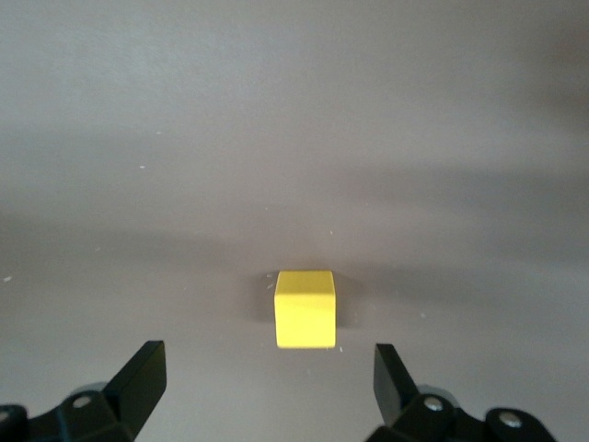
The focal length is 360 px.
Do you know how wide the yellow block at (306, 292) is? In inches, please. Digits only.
1.9
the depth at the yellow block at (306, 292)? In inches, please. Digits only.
11.5
